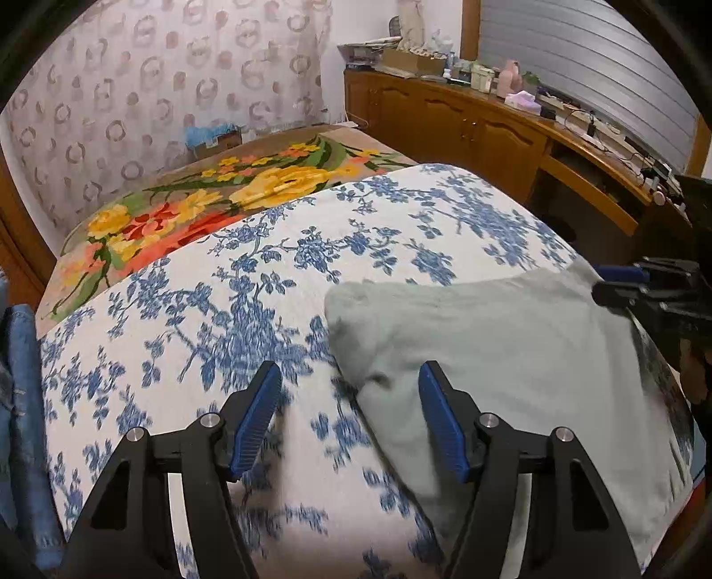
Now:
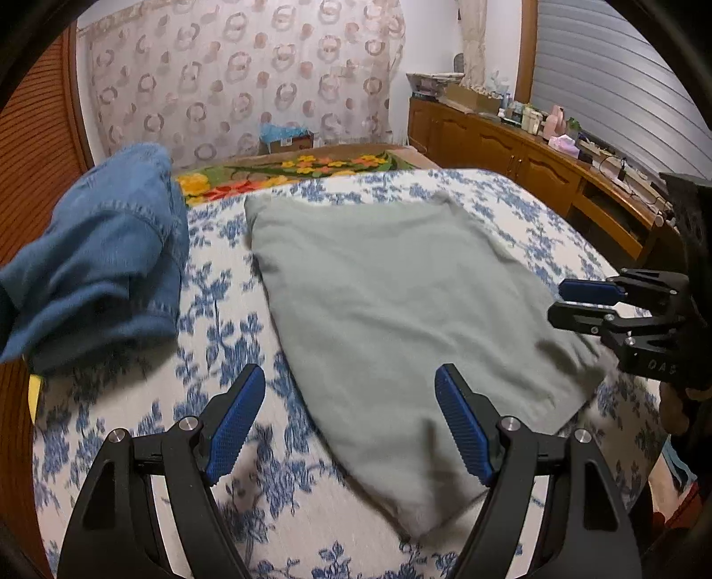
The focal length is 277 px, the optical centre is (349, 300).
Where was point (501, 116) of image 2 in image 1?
[447, 77]
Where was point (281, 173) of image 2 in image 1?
[200, 186]
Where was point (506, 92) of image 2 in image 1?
[450, 51]
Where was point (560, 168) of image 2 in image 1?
[521, 128]
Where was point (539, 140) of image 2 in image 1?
[493, 99]
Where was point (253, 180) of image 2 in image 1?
[171, 201]
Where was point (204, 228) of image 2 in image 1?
[52, 384]
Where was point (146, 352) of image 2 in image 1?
out of view
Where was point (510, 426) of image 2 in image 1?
on the gripper
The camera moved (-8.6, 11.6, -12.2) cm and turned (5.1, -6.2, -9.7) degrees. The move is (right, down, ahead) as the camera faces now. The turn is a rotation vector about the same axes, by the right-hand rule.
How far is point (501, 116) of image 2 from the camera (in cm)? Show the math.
Match in image 1: (447, 77)
Lens distortion: too large to triangulate
Depth ≈ 125.9 cm
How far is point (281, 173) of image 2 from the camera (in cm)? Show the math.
Match in image 1: (200, 186)
Lens distortion: too large to triangulate
Depth ≈ 102.2 cm
